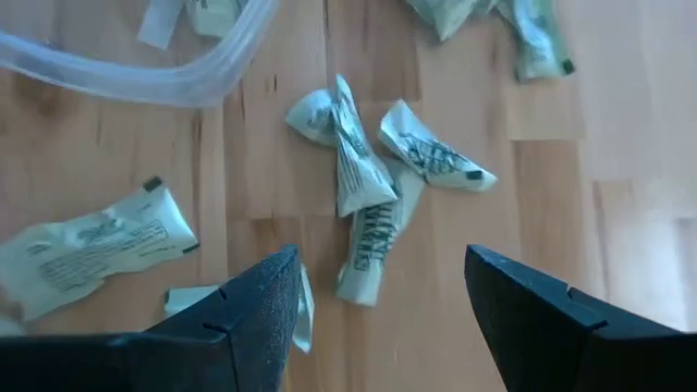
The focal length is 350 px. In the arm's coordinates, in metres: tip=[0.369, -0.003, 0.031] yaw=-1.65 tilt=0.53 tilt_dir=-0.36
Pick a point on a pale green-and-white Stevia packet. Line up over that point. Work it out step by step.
Pale green-and-white Stevia packet: at (381, 221)
Going straight down, the gripper lands at: (365, 256)
Offset right in the picture ~ 0.006 m
Offset up in the picture ~ 0.014 m
Picture right, in the arm's axes = (cos(yaw), sin(yaw)) = (cos(-1.65), sin(-1.65)) = (-0.079, -0.997)
Picture up, in the arm's axes = (-sin(yaw), cos(yaw)) = (0.997, -0.079)
Move = offset right * picture right + offset up * picture up = 0.006 * (-0.079, -0.997) + 0.014 * (0.997, -0.079) = (0.013, -0.007) m
Goal = tip + move = (0.369, -0.003) + (0.013, -0.007) = (0.382, -0.010) m
Length of the move = sqrt(0.013**2 + (-0.007)**2) = 0.015 m
Lined up to begin with (within 0.02 m)? 0.015 < 0.02, so yes
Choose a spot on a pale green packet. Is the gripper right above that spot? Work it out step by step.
Pale green packet: at (542, 63)
Going straight down, the gripper lands at: (365, 256)
Offset right in the picture ~ 0.089 m
Offset up in the picture ~ 0.092 m
Picture right, in the arm's axes = (cos(yaw), sin(yaw)) = (cos(-1.65), sin(-1.65)) = (-0.079, -0.997)
Picture up, in the arm's axes = (-sin(yaw), cos(yaw)) = (0.997, -0.079)
Move = offset right * picture right + offset up * picture up = 0.089 * (-0.079, -0.997) + 0.092 * (0.997, -0.079) = (0.085, -0.096) m
Goal = tip + move = (0.369, -0.003) + (0.085, -0.096) = (0.454, -0.099) m
Length of the move = sqrt(0.085**2 + (-0.096)**2) = 0.128 m
Lined up (within 0.02 m)? 0.128 >= 0.02, so no
